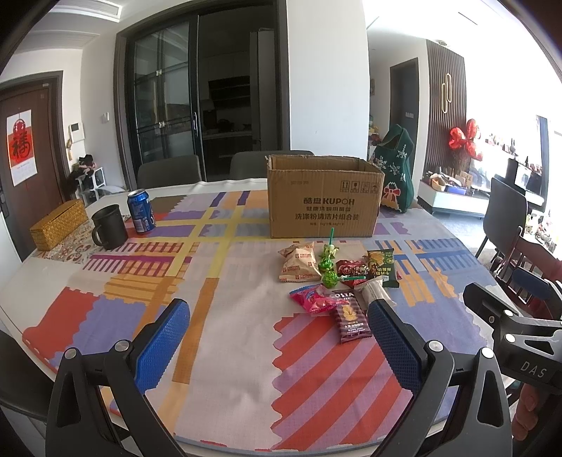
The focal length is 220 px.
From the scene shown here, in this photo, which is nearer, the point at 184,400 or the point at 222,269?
the point at 184,400

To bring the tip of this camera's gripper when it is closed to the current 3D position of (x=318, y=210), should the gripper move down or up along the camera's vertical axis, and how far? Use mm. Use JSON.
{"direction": "up", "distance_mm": 91}

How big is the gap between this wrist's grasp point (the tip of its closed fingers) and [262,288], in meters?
0.209

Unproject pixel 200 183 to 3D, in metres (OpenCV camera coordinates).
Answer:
(-0.336, -0.240, 0.865)

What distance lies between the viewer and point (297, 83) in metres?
1.224

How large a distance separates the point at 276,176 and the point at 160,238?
0.322 metres

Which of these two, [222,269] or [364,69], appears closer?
[222,269]

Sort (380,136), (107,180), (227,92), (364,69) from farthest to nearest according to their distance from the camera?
(380,136), (227,92), (107,180), (364,69)

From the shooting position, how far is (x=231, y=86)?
2901 millimetres

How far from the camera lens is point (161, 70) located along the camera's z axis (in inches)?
47.75

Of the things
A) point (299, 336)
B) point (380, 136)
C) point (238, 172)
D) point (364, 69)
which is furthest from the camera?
point (380, 136)

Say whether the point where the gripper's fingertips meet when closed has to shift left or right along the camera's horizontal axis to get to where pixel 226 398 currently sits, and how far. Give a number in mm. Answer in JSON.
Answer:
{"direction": "left", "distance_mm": 56}

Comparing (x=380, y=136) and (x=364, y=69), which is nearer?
(x=364, y=69)

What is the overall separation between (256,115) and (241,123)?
198.0 centimetres

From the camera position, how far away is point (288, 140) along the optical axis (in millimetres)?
1454

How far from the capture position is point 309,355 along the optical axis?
0.231 metres

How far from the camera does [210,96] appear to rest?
9.830 ft

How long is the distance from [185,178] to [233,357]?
936 millimetres

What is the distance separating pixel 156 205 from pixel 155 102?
4.672 ft

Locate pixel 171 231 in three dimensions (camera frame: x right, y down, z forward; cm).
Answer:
(-27.3, -2.0, 50.4)

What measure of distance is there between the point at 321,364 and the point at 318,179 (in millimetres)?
304

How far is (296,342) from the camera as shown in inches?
9.77

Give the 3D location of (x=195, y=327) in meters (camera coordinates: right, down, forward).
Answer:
(-0.114, 0.121, 0.265)

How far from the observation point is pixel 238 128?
329.4 centimetres

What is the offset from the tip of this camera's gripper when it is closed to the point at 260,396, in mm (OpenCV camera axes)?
(-19, 133, 56)

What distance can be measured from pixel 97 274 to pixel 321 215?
1.667ft

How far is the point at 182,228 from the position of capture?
1.687 ft
